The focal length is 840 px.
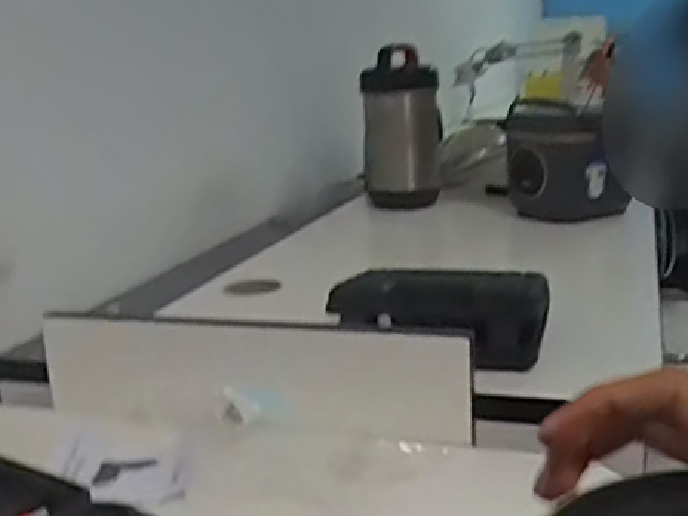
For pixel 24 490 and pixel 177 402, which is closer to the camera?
pixel 24 490

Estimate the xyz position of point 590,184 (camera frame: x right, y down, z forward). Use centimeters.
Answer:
(41.8, -12.4, 141.3)

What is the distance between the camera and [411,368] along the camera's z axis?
675mm

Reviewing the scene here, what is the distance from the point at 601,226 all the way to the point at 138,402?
1014mm

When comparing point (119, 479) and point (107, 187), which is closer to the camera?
point (119, 479)

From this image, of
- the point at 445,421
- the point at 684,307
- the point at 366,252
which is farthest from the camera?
the point at 684,307

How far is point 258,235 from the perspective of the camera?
148.4 cm

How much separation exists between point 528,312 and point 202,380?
30.3 cm

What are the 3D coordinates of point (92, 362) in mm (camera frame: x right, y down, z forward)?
(-224, 93, 759)

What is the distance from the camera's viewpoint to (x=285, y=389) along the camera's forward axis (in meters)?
0.695

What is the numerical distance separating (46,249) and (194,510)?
1.301 meters

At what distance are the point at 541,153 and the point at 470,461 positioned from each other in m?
0.897

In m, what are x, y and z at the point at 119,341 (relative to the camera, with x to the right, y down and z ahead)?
(-0.198, 0.074, 0.751)

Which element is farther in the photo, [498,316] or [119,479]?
[498,316]

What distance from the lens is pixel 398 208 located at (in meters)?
1.670

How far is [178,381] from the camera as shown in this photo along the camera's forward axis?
72.6 centimetres

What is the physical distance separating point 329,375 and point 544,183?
2.771 feet

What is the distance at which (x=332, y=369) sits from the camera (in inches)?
27.15

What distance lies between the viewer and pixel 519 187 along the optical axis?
1.500 m

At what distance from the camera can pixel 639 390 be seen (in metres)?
0.239

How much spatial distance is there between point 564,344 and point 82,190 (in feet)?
3.834

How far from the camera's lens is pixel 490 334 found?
0.786m

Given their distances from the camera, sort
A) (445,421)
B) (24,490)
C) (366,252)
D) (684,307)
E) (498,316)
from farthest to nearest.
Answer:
1. (684,307)
2. (366,252)
3. (498,316)
4. (445,421)
5. (24,490)
